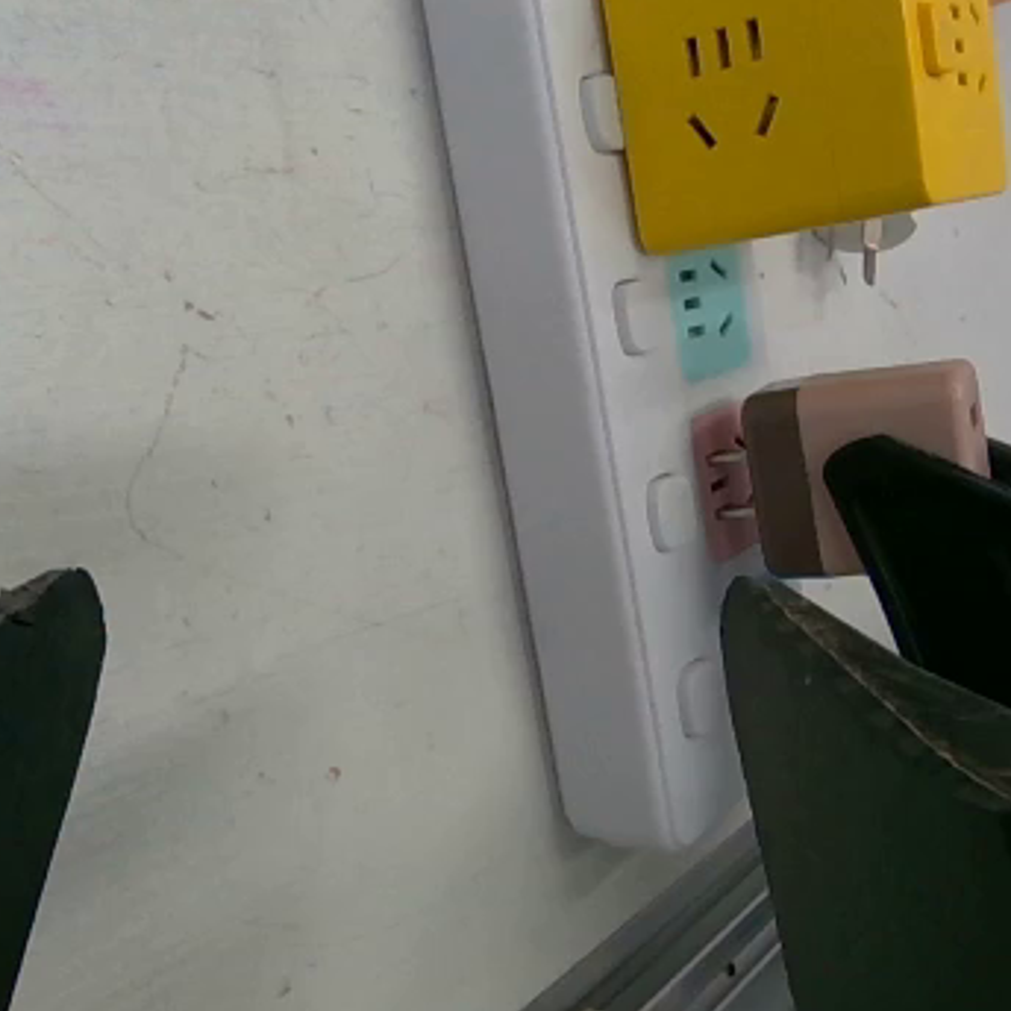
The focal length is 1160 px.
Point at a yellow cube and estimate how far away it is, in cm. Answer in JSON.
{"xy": [806, 66], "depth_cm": 21.0}
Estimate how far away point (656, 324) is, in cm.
24.3
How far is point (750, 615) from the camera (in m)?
0.137
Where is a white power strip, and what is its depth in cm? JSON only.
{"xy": [598, 404], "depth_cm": 23.1}
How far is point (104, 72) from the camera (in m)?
0.183
